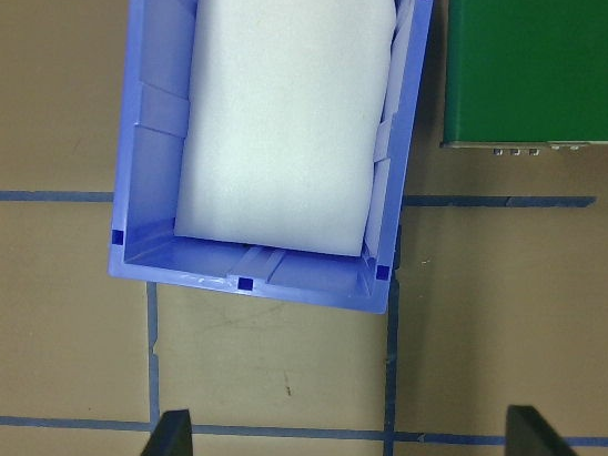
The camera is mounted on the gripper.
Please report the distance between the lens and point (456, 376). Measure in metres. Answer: 0.502 m
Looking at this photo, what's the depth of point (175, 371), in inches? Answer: 20.6 in
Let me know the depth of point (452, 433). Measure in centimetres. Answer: 50.9 cm
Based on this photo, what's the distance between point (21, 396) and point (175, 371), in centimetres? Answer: 17.1 cm
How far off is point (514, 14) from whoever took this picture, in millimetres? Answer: 398 mm
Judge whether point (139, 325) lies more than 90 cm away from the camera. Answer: no
